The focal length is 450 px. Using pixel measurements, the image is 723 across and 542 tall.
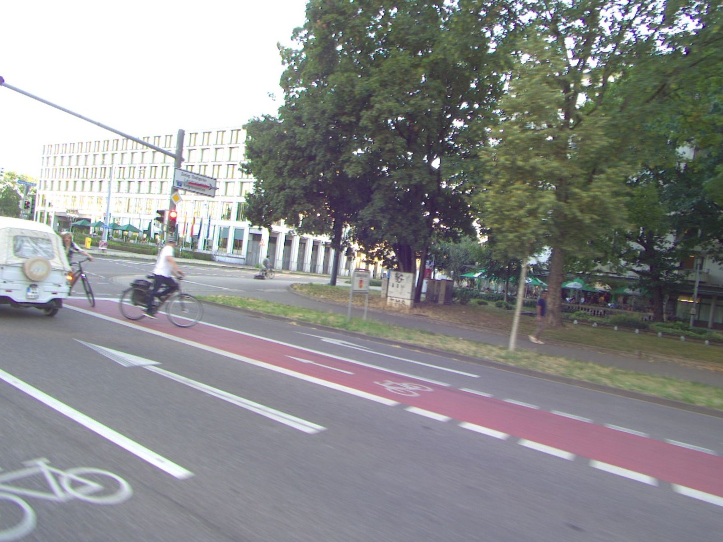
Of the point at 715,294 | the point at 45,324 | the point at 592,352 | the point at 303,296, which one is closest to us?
the point at 45,324

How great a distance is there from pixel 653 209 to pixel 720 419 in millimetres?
14408

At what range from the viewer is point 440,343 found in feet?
38.0

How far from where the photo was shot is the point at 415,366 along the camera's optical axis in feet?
29.2

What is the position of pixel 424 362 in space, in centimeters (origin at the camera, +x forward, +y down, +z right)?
(950, 190, 137)

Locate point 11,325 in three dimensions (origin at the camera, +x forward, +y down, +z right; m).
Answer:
(7.56, 0.89, -5.90)

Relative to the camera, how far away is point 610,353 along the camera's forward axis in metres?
13.8

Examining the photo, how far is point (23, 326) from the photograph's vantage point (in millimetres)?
7632

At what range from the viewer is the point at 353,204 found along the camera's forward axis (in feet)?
66.3

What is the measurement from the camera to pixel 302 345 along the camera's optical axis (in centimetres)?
949

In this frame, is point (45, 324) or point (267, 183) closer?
point (45, 324)

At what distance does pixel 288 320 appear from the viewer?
13.5 m

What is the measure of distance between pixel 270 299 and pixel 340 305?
3.02m

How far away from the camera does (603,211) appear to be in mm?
10386

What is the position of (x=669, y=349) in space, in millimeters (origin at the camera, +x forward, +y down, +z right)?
(14744, 2529, 10315)

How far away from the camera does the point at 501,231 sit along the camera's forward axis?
37.2 feet

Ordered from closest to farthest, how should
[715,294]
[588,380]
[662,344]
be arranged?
[588,380], [662,344], [715,294]

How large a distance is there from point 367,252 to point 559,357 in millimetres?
14337

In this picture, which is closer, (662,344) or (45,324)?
(45,324)

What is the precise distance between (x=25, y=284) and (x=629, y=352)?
15871 millimetres

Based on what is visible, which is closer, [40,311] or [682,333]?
[40,311]

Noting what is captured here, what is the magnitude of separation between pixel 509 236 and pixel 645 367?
5873mm

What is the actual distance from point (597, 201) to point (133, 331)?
9974mm
